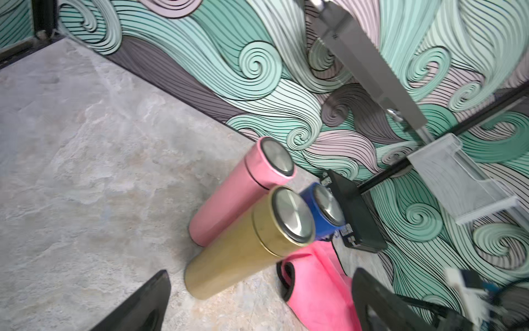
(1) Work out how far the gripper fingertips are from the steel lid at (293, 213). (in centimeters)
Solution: 9.4
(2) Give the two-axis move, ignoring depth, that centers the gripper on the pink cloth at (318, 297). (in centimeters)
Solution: 13.2 right, 35.0 down
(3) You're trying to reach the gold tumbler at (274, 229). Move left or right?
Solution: right
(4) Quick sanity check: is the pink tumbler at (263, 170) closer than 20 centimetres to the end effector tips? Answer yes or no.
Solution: yes
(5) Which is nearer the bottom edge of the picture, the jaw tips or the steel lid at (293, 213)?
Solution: the jaw tips
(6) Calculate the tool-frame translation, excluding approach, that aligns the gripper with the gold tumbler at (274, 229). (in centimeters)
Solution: 1.2 right, 3.6 down
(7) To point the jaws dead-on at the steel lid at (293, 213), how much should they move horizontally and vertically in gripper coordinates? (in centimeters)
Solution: 3.2 right, 3.2 down
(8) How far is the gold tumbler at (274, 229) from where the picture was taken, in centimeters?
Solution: 17.0
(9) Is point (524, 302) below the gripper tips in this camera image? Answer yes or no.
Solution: yes
